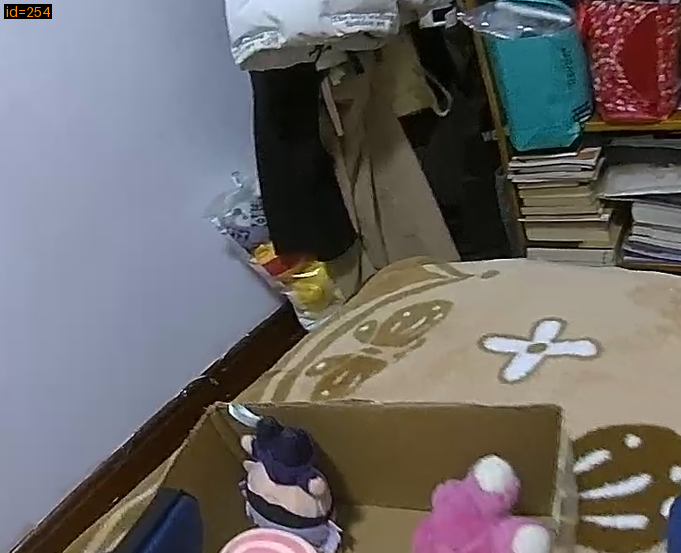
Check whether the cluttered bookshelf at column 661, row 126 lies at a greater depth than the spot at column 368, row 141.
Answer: Nope
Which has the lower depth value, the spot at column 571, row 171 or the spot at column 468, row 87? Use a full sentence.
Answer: Between the spot at column 571, row 171 and the spot at column 468, row 87, the lens is nearest to the spot at column 571, row 171.
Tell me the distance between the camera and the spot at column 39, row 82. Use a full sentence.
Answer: From where the picture was taken, the spot at column 39, row 82 is about 103.0 cm away.
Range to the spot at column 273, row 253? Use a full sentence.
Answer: The spot at column 273, row 253 is at a depth of 130.0 cm.
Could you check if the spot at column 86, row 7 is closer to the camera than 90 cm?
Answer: Nope
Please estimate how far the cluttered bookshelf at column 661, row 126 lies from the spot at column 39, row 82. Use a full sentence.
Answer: The 3D distance between the cluttered bookshelf at column 661, row 126 and the spot at column 39, row 82 comes to 124.4 cm.
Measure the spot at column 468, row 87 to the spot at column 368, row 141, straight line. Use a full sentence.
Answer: Measured point to point, the spot at column 468, row 87 and the spot at column 368, row 141 are 27.8 cm apart.
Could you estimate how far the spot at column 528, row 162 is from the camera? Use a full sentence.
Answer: Judging by eye, the spot at column 528, row 162 is 112.6 cm from the camera.
